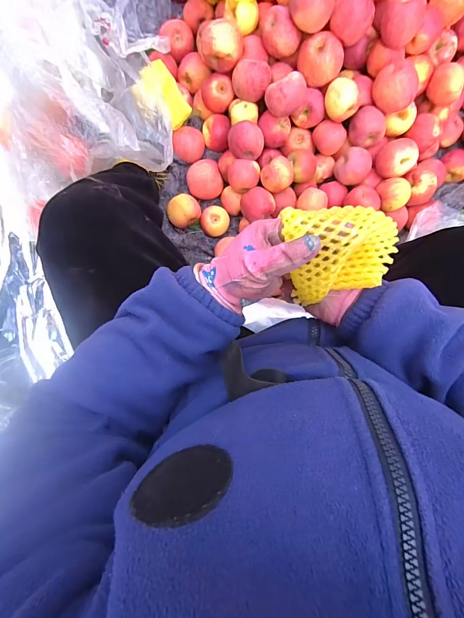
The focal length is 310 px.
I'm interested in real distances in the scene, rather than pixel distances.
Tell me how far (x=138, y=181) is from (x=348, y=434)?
540 millimetres

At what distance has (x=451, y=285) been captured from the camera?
0.45 m

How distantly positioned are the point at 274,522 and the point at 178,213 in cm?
69.3

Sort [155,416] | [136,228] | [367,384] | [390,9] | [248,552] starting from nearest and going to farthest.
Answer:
[248,552] < [367,384] < [155,416] < [136,228] < [390,9]

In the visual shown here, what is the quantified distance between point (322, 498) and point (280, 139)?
29.39 inches

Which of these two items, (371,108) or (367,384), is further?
(371,108)

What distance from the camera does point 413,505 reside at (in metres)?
0.14

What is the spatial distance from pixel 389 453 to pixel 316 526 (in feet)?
0.18

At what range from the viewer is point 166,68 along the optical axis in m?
0.71

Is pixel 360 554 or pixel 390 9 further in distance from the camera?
pixel 390 9

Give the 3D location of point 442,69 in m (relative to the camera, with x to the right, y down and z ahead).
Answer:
(0.450, -0.512, 0.670)

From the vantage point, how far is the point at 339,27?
616mm

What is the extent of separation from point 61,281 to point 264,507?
0.35 meters

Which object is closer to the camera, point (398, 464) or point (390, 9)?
point (398, 464)

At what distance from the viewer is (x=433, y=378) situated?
0.910ft

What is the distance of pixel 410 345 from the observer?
0.29 meters

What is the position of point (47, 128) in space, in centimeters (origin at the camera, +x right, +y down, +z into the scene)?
(-30.3, -29.7, 51.5)

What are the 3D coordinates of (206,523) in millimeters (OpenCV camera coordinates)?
(-10, 90, 131)

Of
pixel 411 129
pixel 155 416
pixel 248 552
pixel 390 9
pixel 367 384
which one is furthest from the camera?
pixel 411 129

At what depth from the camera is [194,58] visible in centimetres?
74.1

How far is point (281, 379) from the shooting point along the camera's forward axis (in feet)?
0.83

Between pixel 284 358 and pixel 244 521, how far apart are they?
0.16 meters

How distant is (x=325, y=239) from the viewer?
9.75 inches
